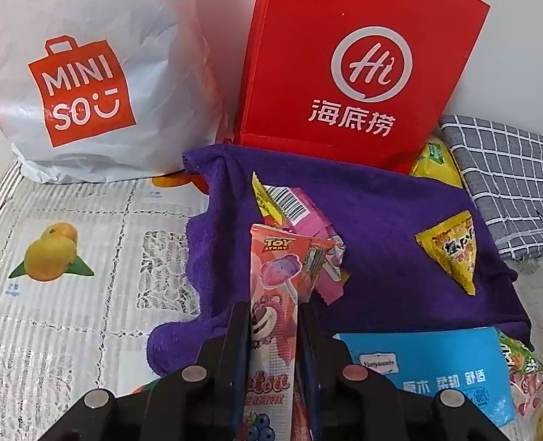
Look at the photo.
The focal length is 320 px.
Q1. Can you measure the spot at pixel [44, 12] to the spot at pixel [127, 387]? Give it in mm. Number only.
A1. 280

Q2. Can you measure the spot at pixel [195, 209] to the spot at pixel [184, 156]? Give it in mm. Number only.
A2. 55

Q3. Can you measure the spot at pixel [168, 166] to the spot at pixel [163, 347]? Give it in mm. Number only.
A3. 192

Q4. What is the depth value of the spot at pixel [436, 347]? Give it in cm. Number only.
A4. 18.7

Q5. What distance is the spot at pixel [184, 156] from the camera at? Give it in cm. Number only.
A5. 30.7

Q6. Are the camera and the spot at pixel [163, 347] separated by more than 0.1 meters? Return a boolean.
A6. True

